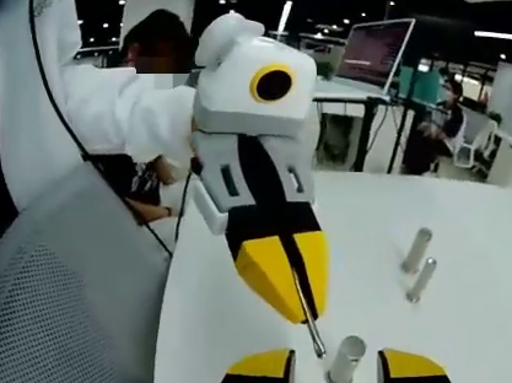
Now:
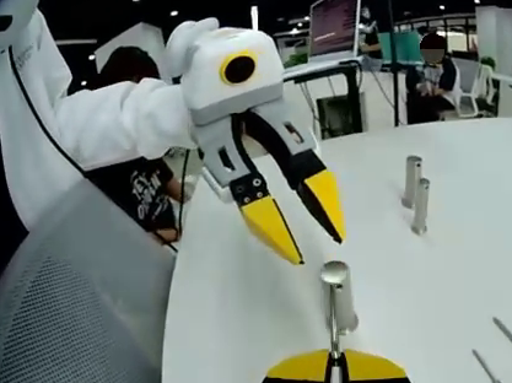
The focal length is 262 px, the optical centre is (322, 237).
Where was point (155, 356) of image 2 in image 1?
[139, 371]
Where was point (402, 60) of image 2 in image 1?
[416, 98]
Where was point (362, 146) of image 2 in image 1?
[369, 192]
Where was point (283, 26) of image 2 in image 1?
[309, 28]
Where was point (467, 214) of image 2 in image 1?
[455, 289]
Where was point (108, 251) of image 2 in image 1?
[103, 250]
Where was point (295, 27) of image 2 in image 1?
[320, 32]
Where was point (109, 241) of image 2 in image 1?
[105, 239]
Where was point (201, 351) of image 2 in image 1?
[195, 381]
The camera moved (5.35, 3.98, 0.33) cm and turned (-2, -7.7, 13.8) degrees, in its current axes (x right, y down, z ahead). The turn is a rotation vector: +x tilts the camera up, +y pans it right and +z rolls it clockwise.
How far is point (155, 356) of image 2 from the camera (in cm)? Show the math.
Match in image 1: (139, 371)
Lens distortion: too large to triangulate
Depth: about 21.0 cm
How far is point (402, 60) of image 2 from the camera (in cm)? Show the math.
Match in image 1: (416, 98)
Lens distortion: too large to triangulate
Depth: about 142.9 cm
